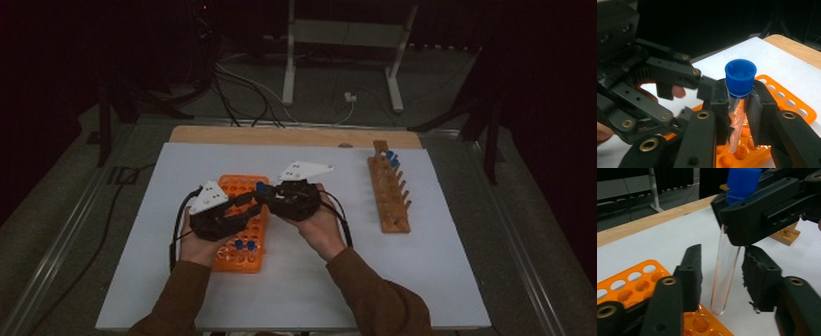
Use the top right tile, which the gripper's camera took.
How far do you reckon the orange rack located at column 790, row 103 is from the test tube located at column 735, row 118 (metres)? 0.200
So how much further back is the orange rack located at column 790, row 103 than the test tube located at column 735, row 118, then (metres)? 0.158
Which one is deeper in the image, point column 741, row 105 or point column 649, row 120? point column 649, row 120
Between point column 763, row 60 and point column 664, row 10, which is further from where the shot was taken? point column 664, row 10
